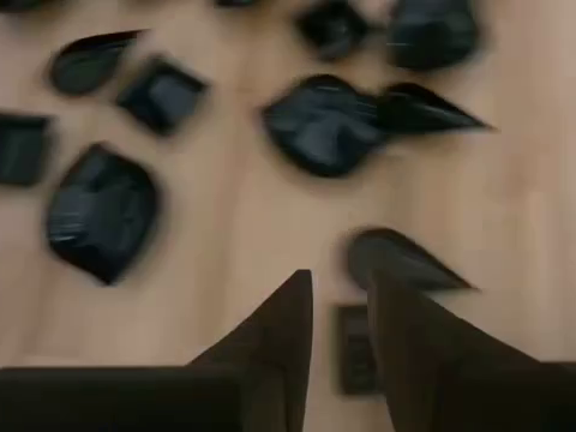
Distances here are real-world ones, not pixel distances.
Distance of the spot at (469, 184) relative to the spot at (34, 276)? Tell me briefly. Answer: About 34.7 centimeters, straight-line.
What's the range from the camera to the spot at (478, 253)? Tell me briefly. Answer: Depth: 29.7 centimeters.
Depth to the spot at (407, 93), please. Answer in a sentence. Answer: Its depth is about 32.0 centimeters.
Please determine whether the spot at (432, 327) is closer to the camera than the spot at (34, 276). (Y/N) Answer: Y.
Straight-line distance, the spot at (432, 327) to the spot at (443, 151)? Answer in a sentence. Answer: I'd say 28.2 centimeters.
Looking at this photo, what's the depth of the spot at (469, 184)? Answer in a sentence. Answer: I'd say 31.2 centimeters.
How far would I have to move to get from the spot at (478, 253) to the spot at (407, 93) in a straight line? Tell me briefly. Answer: 14.3 centimeters
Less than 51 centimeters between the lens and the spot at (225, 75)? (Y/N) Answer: Y.
